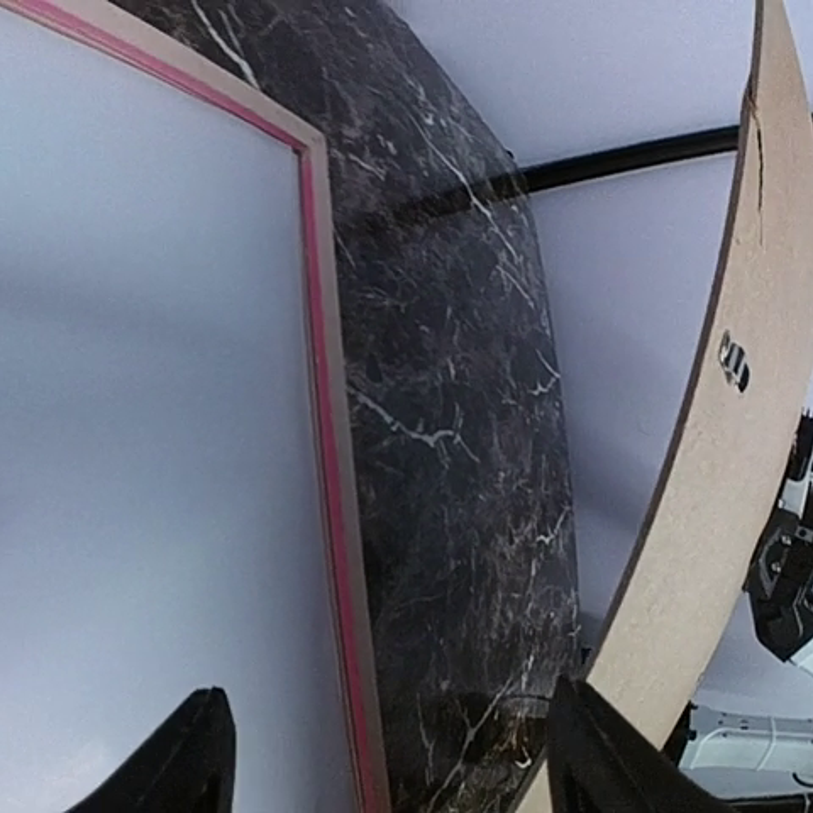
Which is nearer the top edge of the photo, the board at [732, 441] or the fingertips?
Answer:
The board at [732, 441]
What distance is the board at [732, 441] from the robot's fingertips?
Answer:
Approximately 126 mm
